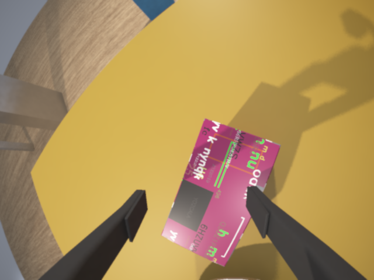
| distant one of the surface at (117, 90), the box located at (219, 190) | the surface at (117, 90) |
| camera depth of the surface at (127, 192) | 28.7 cm |
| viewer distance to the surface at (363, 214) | 16.4 cm |
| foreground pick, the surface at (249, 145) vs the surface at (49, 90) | the surface at (249, 145) |
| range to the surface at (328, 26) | 19.4 cm |
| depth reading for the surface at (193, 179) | 15.7 cm |
